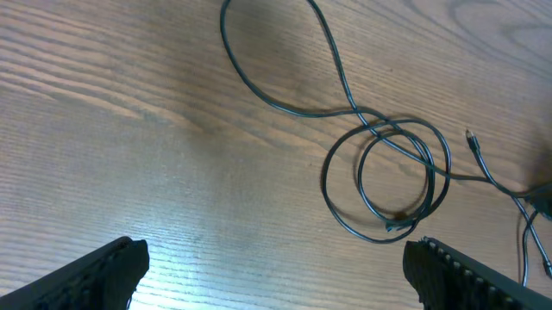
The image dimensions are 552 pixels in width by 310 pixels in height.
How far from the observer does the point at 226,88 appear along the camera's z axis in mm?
300

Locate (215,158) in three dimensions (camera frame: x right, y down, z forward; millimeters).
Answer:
(-65, 4, 292)

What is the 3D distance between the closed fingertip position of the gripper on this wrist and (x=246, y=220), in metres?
0.21

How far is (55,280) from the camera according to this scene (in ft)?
0.21

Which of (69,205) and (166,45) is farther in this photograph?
(166,45)

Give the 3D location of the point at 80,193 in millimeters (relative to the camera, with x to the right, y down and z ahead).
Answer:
(-183, 35, 257)

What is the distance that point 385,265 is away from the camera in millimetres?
336

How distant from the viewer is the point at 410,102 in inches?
14.28

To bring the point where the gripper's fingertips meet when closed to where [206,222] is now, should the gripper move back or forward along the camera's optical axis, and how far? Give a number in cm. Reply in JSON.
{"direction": "forward", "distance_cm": 19.0}

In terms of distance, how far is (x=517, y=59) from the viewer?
420 mm

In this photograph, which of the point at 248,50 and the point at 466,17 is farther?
the point at 466,17

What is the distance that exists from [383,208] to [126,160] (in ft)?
0.95

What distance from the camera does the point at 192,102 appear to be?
0.29 m

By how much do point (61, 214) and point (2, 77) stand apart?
0.13 meters

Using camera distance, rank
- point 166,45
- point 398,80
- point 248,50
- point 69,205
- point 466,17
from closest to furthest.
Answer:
point 69,205
point 166,45
point 248,50
point 398,80
point 466,17

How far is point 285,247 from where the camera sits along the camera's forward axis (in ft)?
1.00

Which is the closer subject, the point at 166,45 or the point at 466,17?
the point at 166,45

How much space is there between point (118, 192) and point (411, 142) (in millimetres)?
340

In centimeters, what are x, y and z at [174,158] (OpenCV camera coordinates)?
(-10.4, 0.3, 28.1)

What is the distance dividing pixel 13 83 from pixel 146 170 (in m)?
0.14

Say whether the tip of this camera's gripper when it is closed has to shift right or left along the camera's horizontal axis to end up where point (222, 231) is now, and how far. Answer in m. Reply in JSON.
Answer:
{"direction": "left", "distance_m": 0.057}

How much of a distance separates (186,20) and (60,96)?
14.2 centimetres

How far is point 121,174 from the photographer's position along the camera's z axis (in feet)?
0.88

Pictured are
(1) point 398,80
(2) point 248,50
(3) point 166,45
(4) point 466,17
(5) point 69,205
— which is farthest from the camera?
(4) point 466,17

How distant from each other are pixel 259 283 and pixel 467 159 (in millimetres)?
321

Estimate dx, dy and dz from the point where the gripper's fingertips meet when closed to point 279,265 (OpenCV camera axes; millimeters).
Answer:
(3, 86, 207)

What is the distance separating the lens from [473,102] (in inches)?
15.41
